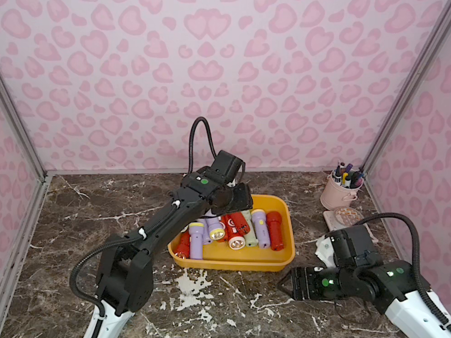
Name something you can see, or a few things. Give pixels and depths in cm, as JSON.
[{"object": "red flashlight", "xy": [274, 219], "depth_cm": 104.7}, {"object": "red flashlight white head", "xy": [237, 241], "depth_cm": 100.4}, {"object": "pink pen holder cup", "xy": [335, 197], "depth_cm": 105.4}, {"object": "pens in cup", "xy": [345, 175], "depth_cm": 102.3}]
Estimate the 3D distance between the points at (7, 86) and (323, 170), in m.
1.08
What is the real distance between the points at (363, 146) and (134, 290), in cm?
100.2
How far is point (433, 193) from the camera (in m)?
0.95
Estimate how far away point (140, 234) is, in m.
0.59
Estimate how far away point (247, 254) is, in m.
0.99
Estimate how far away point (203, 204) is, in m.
0.69
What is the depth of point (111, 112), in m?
1.09
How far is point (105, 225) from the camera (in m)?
1.09
